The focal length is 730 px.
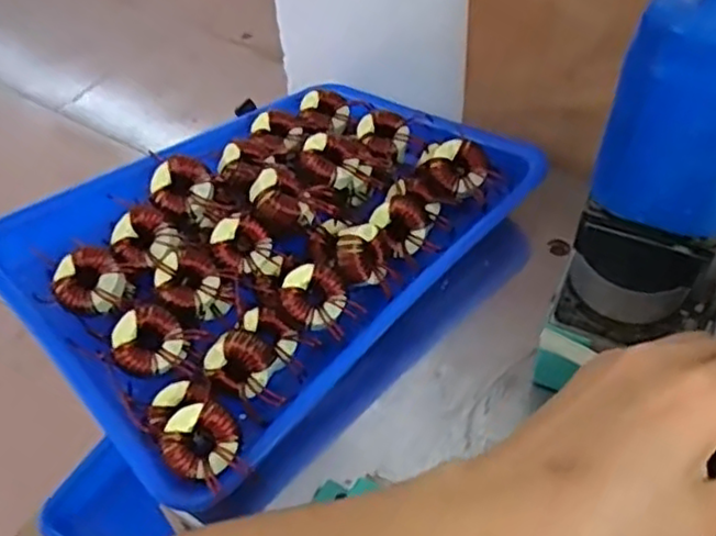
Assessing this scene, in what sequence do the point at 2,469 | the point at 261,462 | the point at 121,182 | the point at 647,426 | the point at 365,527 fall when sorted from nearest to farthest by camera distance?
the point at 647,426
the point at 365,527
the point at 261,462
the point at 121,182
the point at 2,469

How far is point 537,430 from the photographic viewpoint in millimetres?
272

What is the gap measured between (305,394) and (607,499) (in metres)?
0.20

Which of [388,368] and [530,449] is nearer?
[530,449]

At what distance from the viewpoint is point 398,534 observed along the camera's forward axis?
267 millimetres

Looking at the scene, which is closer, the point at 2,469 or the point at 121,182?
the point at 121,182

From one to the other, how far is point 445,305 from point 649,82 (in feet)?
0.82

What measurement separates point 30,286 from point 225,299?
12.9 centimetres

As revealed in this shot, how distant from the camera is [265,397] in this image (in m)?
0.43

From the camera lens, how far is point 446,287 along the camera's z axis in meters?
0.49

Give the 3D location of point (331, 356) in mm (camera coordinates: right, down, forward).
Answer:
(-16, 51, 425)

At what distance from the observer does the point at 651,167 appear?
29.3 centimetres

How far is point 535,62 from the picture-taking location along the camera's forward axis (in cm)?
52.3

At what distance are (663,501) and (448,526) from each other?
7.4 centimetres

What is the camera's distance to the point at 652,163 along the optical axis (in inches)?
11.50

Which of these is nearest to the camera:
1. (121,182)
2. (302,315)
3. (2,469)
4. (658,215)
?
(658,215)

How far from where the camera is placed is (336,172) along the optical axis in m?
0.49

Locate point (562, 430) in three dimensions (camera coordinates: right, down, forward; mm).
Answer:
(73, 58, 261)

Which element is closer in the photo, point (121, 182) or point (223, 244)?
point (223, 244)

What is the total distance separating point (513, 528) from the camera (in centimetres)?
24.9

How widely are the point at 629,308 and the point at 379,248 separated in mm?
165

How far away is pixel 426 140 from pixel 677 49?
0.29m

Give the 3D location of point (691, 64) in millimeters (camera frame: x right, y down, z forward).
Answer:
(118, -72, 258)
